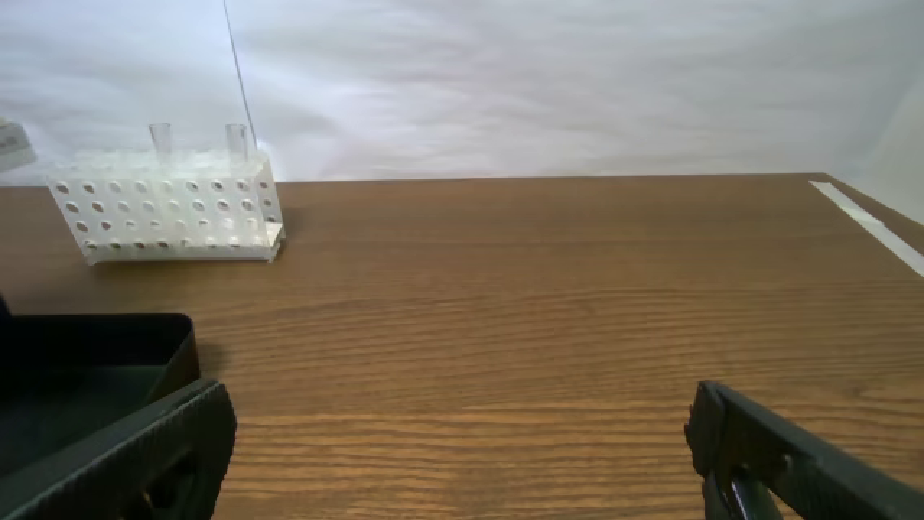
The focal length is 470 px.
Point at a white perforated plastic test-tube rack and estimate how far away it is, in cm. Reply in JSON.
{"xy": [168, 204], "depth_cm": 42.9}
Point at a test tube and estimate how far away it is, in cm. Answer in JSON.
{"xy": [162, 137], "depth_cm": 44.4}
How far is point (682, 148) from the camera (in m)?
0.62
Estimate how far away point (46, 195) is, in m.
0.58
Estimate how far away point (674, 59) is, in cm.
56.2
